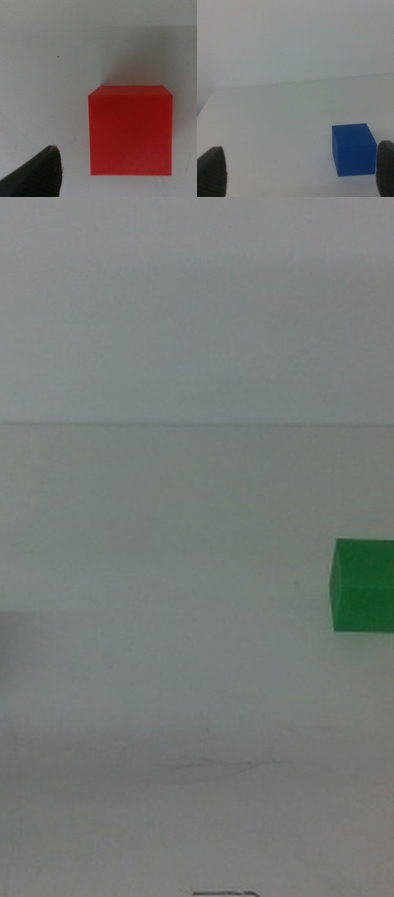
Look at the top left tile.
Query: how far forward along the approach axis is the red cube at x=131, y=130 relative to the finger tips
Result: 32 millimeters
